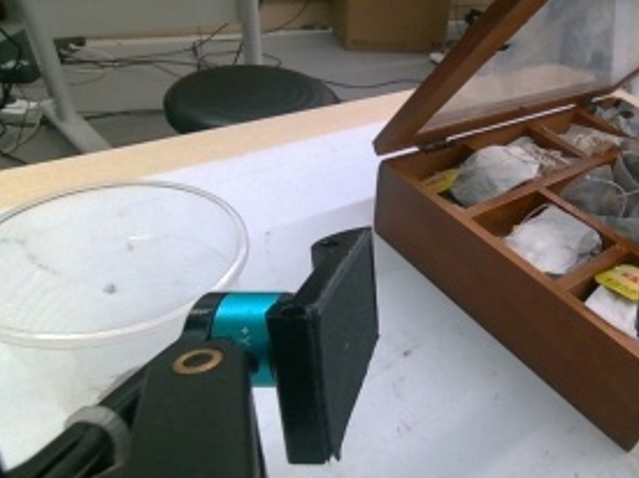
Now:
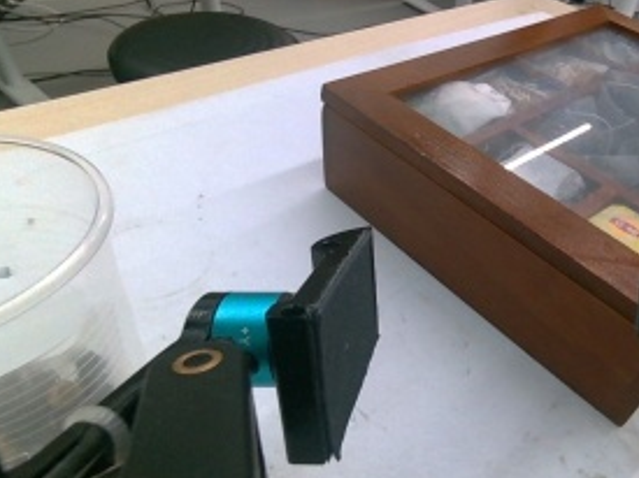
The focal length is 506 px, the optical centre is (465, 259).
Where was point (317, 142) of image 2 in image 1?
[366, 190]
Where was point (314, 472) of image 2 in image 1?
[366, 471]
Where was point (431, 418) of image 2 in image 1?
[463, 434]
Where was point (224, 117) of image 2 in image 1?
[286, 166]
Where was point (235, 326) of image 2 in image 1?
on the gripper
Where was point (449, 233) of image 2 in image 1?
[484, 276]
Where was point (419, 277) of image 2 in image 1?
[454, 313]
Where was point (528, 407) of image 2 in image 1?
[547, 430]
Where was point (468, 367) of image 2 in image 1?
[496, 393]
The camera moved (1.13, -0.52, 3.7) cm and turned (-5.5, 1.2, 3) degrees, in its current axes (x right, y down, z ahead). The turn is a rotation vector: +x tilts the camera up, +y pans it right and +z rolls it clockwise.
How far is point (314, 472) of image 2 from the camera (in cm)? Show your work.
Match in image 1: (366, 471)
Lens distortion: small
Without the rotation = (366, 471) rotated by (5.5, -1.2, -3) degrees = (368, 422)
Parallax in x = 368 - 314 = 54 px
Pixels from centre = 368 - 465 = -97 px
Depth = (focal length * move right - pixels from centre * move ahead) / parallax = (506 * 1.13 - (-97) * 3.7) / 54 = (571.78 - (-358.9)) / 54 = 930.68 / 54 = 17.2 cm
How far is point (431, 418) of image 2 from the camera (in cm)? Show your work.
Match in image 1: (463, 434)
Lens distortion: small
Without the rotation = (463, 434) rotated by (5.5, -1.2, -3) degrees = (460, 381)
Parallax in y = 381 - 418 = -37 px
Pixels from centre = 381 - 259 = 122 px
Depth = (focal length * move down - pixels from centre * move ahead) / parallax = (506 * (-0.52) - 122 * 3.7) / (-37) = (-263.12 - 451.4) / (-37) = -714.52 / (-37) = 19.3 cm
